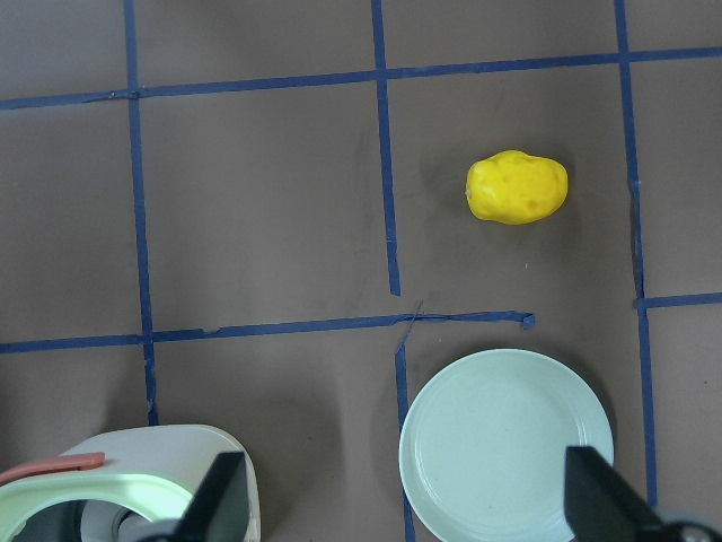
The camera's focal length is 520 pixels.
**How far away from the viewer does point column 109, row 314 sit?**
0.512 meters

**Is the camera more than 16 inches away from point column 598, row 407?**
Yep

